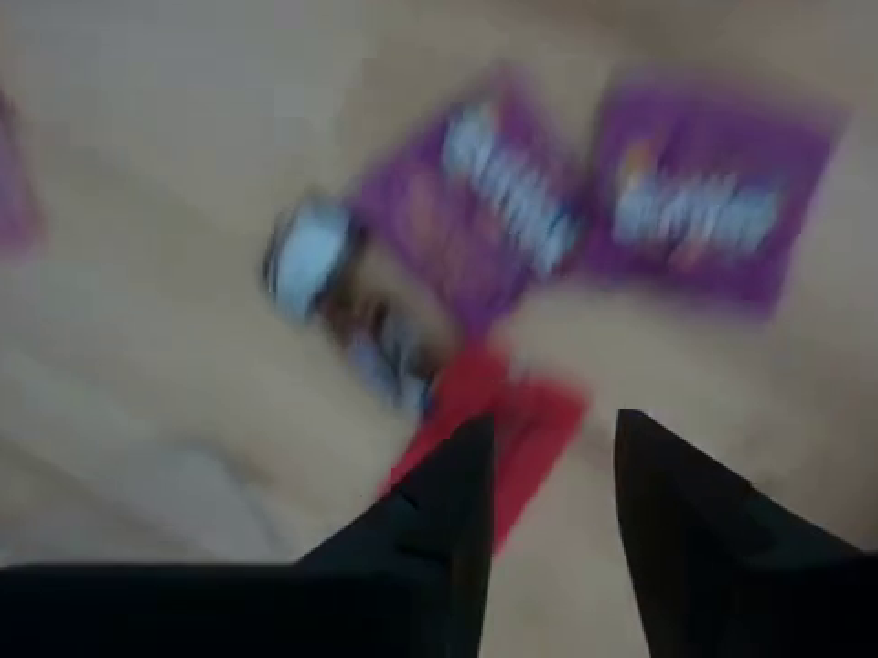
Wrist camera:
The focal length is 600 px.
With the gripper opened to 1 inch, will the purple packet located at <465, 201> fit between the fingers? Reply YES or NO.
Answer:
NO
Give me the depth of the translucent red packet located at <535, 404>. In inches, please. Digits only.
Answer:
9.0
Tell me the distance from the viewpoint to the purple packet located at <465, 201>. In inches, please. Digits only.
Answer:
8.1
